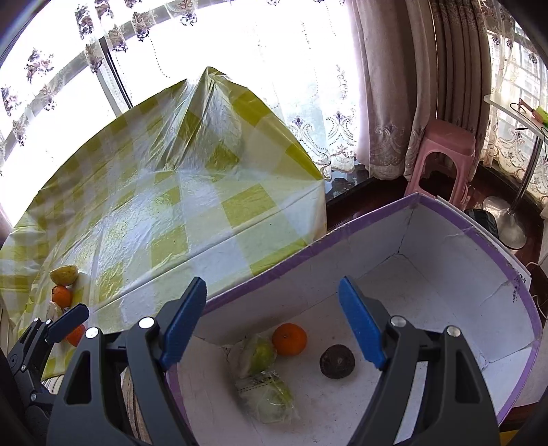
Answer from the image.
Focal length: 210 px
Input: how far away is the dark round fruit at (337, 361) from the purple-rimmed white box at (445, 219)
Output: The distance is about 7.6 in.
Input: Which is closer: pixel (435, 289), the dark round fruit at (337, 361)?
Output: That would be the dark round fruit at (337, 361).
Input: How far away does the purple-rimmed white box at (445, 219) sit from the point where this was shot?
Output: 6.8 in from the camera.
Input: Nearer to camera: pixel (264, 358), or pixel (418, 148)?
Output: Closer: pixel (264, 358)
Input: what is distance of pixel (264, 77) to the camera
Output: I'd estimate 25.6 in.
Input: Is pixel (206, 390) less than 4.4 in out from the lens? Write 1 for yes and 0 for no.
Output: 0
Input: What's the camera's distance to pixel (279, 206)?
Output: Estimated at 9.3 in.
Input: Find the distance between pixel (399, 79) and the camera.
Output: About 23.1 in.
